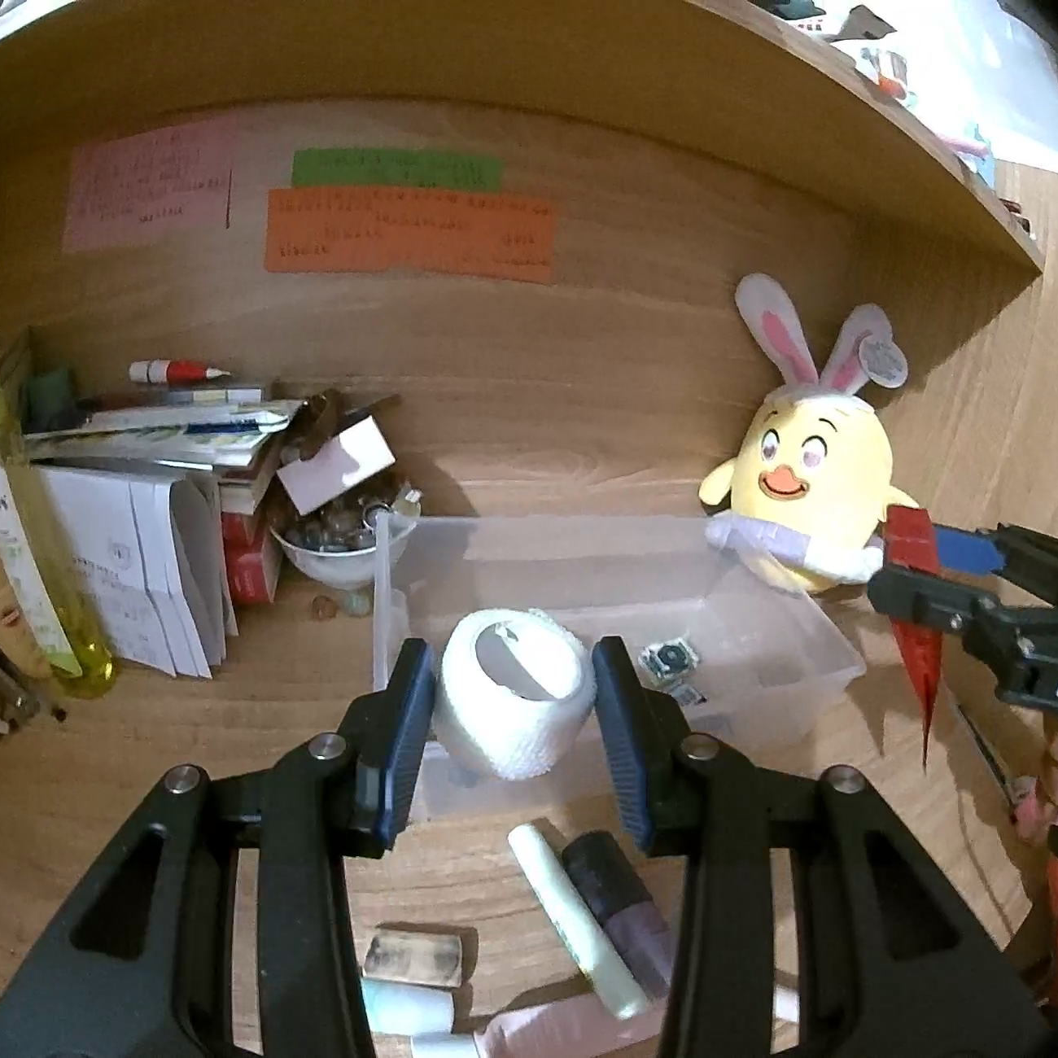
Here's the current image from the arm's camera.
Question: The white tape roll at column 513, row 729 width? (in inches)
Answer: 1.4in wide.

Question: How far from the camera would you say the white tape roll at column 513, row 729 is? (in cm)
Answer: Looks like 10.1cm.

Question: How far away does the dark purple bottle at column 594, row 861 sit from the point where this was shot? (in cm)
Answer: Close to 17.4cm.

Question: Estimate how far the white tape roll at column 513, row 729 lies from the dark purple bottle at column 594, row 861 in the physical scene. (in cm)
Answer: It comes to 12.7cm.

